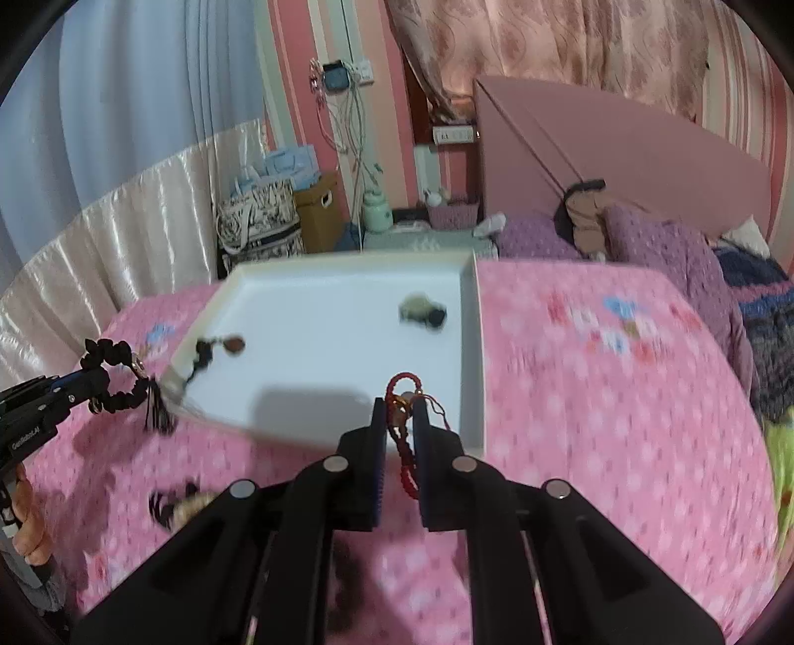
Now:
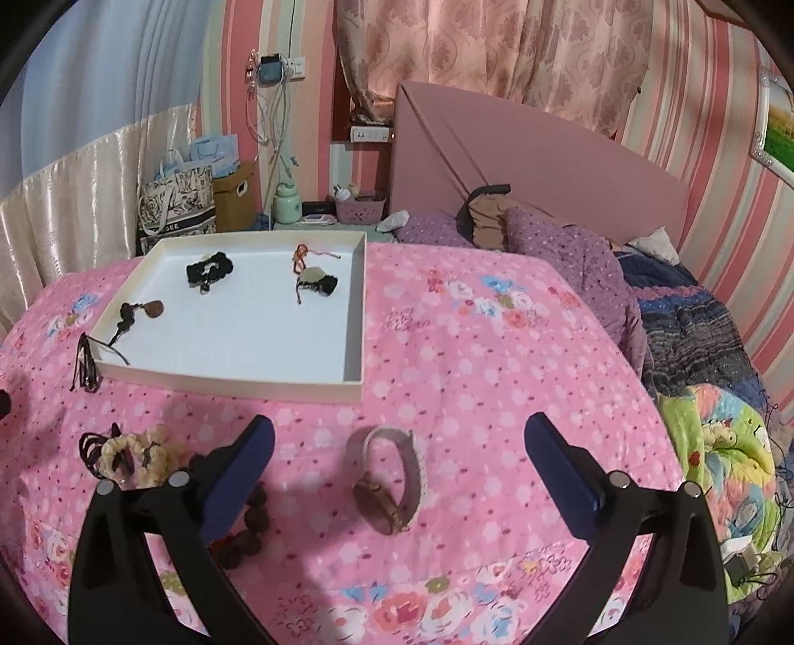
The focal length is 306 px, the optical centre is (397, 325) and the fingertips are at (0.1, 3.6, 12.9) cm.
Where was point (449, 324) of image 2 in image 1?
[577, 366]
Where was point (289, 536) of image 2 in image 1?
[384, 615]
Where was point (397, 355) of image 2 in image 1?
[520, 408]
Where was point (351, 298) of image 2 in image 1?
[464, 332]
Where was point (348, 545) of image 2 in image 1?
[447, 626]
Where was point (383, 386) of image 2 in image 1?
[504, 448]
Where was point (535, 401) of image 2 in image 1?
[663, 456]
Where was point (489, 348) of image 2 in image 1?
[619, 394]
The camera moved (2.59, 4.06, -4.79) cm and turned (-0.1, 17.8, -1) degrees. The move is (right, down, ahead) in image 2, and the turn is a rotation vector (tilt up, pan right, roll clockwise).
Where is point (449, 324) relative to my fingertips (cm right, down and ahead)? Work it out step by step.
Same point in image 1: (577, 366)
Lens distortion: too large to triangulate
Estimated depth ~ 33.9 cm
Right of the camera = (x - centre x) * depth / focal length = (449 - 397) * 33.9 / 306 = 5.8 cm
Down from the camera = (y - centre y) * depth / focal length = (324 - 325) * 33.9 / 306 = -0.1 cm
Offset = (right, down, depth) - fingertips = (5.8, -0.1, 33.9) - (0.1, 3.6, 12.9) = (5.7, -3.7, 21.0) cm
Between the fingers? no
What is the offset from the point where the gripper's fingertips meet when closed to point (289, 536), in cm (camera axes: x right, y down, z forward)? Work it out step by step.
Same point in image 1: (384, 615)
Lens distortion: too large to triangulate
Estimated depth ~ 17.7 cm
Right of the camera ~ -8.1 cm
Down from the camera ~ 15.7 cm
Offset = (right, down, depth) - fingertips = (-8.1, 15.7, 17.7) - (0.1, 3.6, 12.9) = (-8.2, 12.1, 4.8) cm
Between the fingers? no
